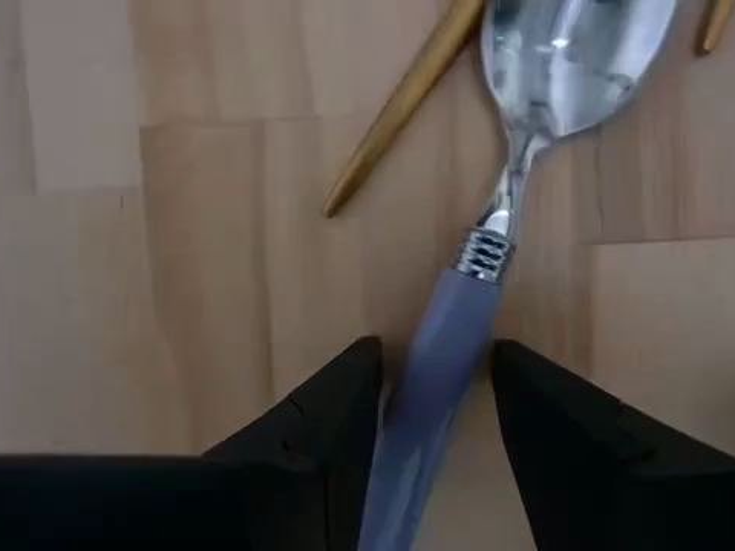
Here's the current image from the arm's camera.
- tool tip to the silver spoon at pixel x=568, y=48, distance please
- 68 mm
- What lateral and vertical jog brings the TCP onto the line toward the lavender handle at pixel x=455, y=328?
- 1 mm to the right / 13 mm up
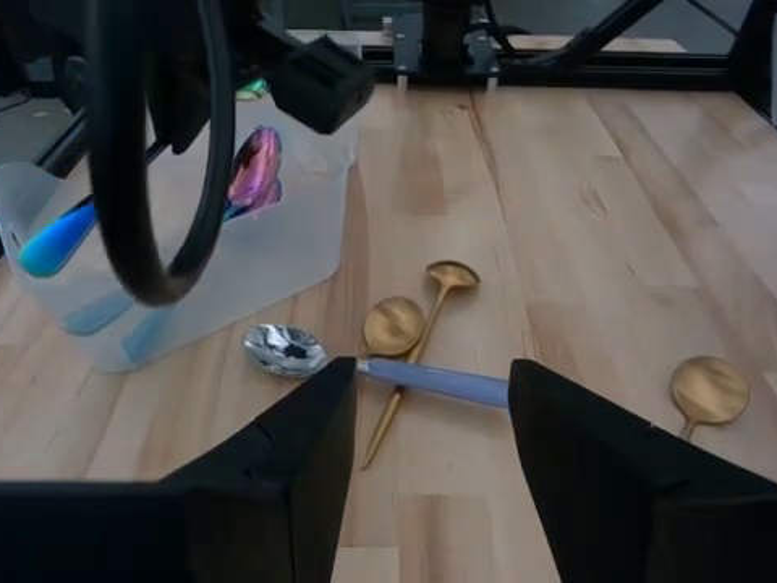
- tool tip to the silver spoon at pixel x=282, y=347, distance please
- 220 mm
